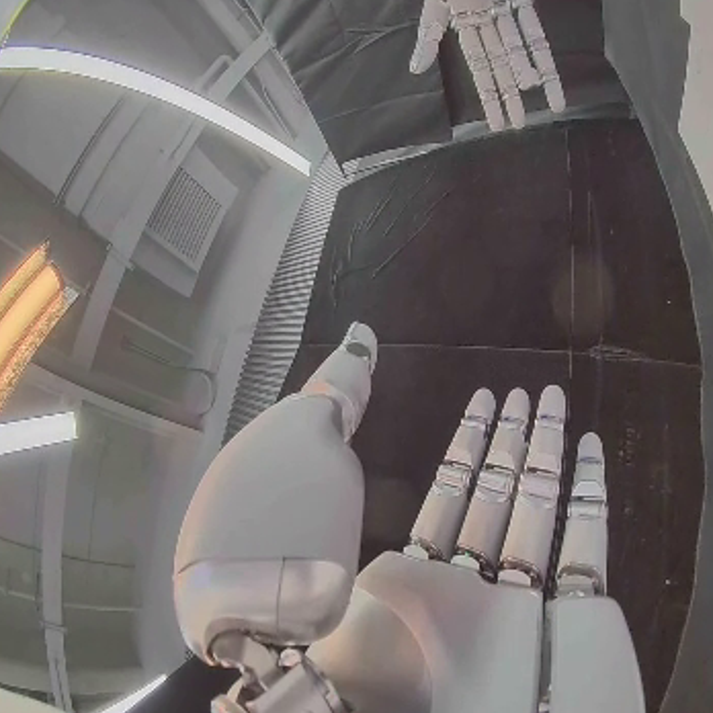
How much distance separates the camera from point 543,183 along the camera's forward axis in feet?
2.23

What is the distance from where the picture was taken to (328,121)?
1.06 meters

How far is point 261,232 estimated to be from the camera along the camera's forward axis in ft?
5.74

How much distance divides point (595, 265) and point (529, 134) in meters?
0.49

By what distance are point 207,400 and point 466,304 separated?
1.51 metres

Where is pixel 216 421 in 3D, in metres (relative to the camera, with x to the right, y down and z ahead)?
(-0.845, 0.286, 1.553)

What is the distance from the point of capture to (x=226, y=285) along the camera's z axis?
1.65 meters

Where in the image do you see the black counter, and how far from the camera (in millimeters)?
[494, 253], 721 millimeters

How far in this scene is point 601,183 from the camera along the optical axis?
56.8 cm

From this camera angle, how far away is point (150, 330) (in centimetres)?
141.5

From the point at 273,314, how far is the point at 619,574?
1473mm

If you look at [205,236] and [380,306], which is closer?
[380,306]

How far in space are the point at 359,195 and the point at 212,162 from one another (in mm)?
1100

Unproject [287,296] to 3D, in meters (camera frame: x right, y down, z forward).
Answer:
(-0.328, -0.233, 1.320)

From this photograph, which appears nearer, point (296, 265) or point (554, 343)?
point (554, 343)

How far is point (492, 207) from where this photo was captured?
0.76 metres

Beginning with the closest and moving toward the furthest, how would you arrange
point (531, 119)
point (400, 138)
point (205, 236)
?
point (531, 119)
point (400, 138)
point (205, 236)

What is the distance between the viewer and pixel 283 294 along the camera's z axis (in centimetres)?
134.7
